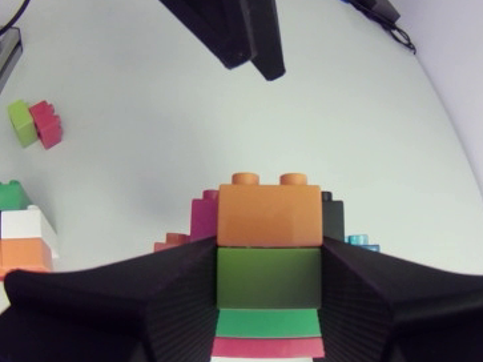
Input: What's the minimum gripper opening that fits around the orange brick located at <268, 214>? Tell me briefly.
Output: roughly 19 mm
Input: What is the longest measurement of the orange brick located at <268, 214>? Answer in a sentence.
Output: It measures roughly 32 mm.
